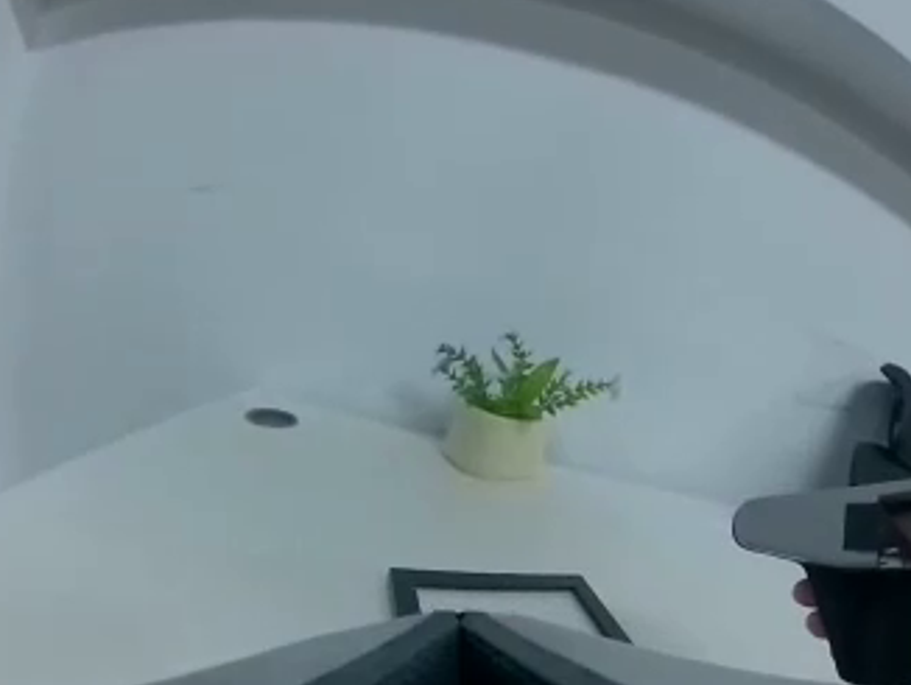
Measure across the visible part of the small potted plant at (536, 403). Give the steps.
True size ≈ 18.3 cm
Edge pixels: (455, 412), (594, 398)
Size in pixels = √((594 − 455)² + (412 − 398)²) = 140 px
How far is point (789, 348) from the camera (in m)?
0.557
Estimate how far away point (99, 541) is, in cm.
23.8
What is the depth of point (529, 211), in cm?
54.0
